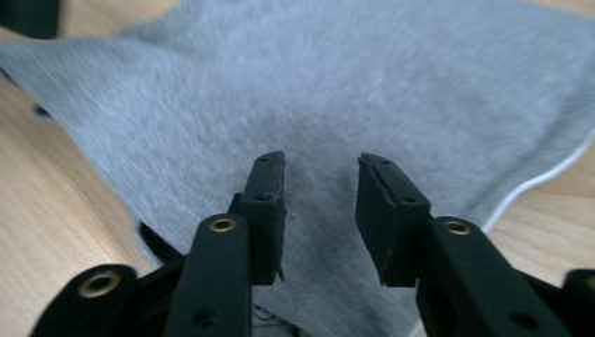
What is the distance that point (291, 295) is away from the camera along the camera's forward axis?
0.11 meters

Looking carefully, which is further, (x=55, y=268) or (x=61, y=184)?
(x=61, y=184)

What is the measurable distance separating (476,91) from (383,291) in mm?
129

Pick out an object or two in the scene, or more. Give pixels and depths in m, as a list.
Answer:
- cloth (337, 84): 0.173 m
- pale stitched hem (533, 184): 0.146 m

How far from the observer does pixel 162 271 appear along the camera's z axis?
0.212 feet

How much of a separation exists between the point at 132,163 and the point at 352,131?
4.26 inches

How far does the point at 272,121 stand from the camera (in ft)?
0.53

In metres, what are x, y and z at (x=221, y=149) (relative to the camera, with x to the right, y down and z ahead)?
(-0.037, -0.009, 0.150)

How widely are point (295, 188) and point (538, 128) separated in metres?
0.13

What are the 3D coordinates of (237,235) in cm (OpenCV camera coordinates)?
(-1.3, 1.4, 6.6)

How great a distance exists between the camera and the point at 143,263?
0.399ft

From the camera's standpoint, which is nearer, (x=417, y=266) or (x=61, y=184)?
(x=417, y=266)

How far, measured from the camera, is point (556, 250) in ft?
0.44

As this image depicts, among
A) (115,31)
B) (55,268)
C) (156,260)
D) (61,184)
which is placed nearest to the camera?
(156,260)

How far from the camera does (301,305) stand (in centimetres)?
10.4

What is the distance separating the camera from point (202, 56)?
0.18 meters

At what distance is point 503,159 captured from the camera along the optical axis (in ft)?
0.47

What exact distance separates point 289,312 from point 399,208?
0.182 feet
